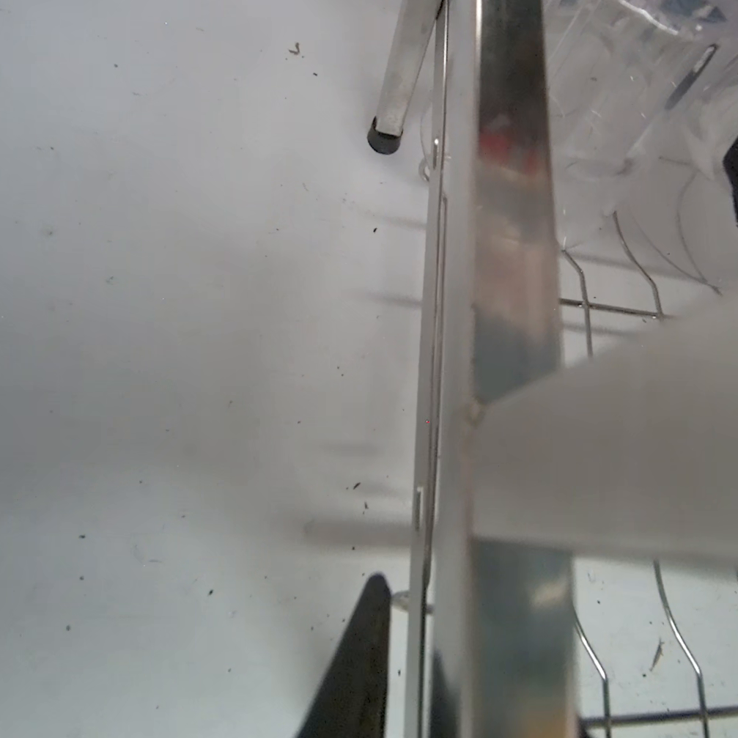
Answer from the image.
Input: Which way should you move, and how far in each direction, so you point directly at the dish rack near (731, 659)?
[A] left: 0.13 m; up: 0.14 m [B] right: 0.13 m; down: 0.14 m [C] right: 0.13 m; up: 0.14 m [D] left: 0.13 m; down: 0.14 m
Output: [B] right: 0.13 m; down: 0.14 m
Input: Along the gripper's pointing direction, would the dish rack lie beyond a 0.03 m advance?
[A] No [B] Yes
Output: [B] Yes
